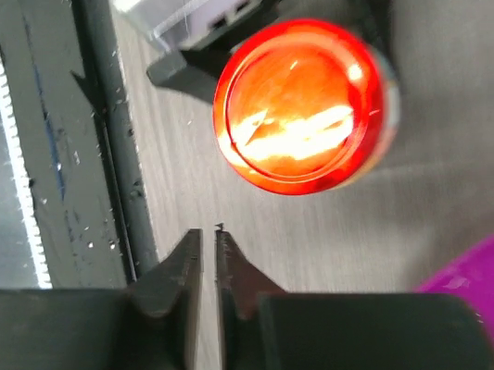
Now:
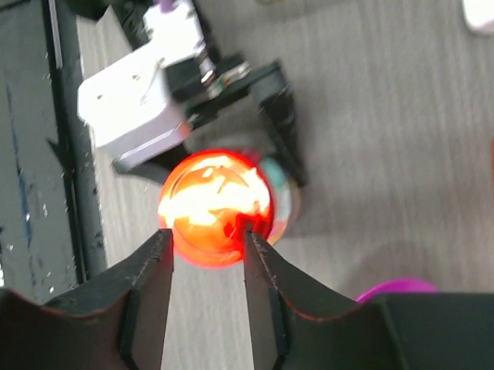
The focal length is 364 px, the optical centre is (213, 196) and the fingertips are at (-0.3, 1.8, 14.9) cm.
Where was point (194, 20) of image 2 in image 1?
out of view
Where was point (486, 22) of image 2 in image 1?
out of view
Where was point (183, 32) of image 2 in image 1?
out of view
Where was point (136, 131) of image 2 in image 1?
out of view
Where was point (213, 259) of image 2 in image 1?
[294, 182]
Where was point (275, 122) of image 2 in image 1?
out of view
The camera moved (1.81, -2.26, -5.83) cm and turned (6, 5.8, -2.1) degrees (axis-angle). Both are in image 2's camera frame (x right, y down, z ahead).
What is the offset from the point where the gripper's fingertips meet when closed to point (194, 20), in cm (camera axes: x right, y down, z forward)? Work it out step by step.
Same point in image 1: out of view, so can't triangulate
Depth ~ 14.3 cm
Right of the camera = (x - centre x) * depth / focal length = (194 - 213) * 14.3 / 364 = -0.7 cm
Down from the camera = (y - centre y) * depth / focal length = (20 - 196) * 14.3 / 364 = -6.9 cm
Offset = (right, down, depth) - fingertips = (-0.7, -6.9, 14.3) - (-0.3, 1.8, 14.9) = (-0.4, -8.7, -0.6) cm
Would the fingertips close on that exact spot? no
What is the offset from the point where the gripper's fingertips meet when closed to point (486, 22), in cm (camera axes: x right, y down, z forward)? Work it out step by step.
Same point in image 1: out of view, so can't triangulate
Depth ~ 23.8 cm
Right of the camera ~ 18.0 cm
Down from the camera ~ -11.5 cm
Offset = (right, down, depth) - fingertips = (18.0, -11.5, 23.8) - (-0.3, 1.8, 14.9) = (18.3, -13.3, 8.9) cm
Would the fingertips close on that exact spot? no
